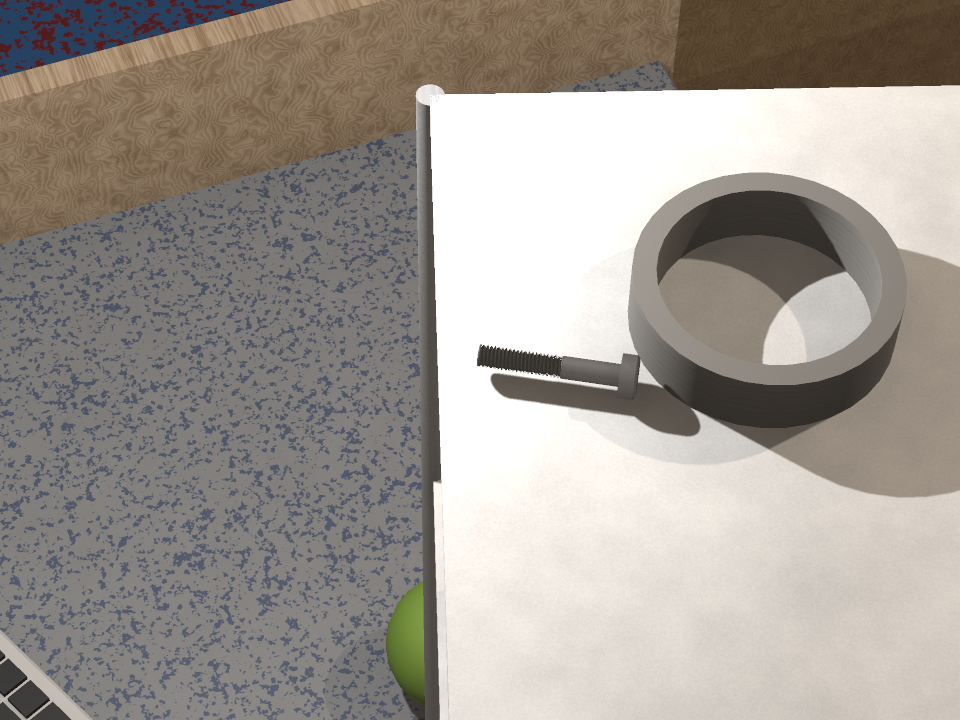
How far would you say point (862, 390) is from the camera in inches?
31.43

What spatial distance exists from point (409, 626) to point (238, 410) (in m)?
0.226

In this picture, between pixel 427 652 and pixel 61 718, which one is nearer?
pixel 427 652

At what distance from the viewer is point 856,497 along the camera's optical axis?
0.779m

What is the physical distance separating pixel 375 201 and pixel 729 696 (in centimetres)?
83.5

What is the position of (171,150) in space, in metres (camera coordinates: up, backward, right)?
(0.132, -1.498, -0.194)

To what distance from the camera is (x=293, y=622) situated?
1341 mm

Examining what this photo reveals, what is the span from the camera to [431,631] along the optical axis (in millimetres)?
1185

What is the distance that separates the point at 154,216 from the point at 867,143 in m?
0.736

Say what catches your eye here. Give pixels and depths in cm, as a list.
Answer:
- bolt (567, 368): 79.6 cm

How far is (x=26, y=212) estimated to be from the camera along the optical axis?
1.492 metres

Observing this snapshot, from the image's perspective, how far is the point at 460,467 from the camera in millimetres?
784

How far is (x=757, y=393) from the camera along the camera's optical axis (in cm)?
78.1

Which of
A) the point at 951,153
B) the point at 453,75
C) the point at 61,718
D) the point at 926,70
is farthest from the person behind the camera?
the point at 926,70

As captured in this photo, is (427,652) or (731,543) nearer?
(731,543)

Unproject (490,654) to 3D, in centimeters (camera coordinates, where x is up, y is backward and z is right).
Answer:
(-9.2, -74.2, 0.3)

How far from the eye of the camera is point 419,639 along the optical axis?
4.129 ft

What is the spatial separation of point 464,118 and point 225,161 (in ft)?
2.184
